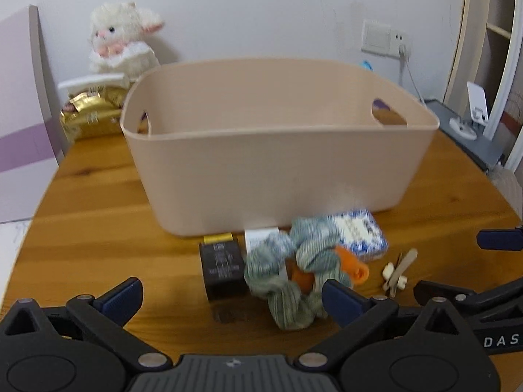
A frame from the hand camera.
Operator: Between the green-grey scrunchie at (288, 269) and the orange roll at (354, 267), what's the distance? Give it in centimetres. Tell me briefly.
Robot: roughly 5.2 centimeters
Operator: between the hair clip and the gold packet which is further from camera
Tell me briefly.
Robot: Looks like the gold packet.
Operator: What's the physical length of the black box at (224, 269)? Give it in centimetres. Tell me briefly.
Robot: Around 4.4 centimeters long.
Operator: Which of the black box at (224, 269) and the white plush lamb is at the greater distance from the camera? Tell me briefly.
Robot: The white plush lamb is further away.
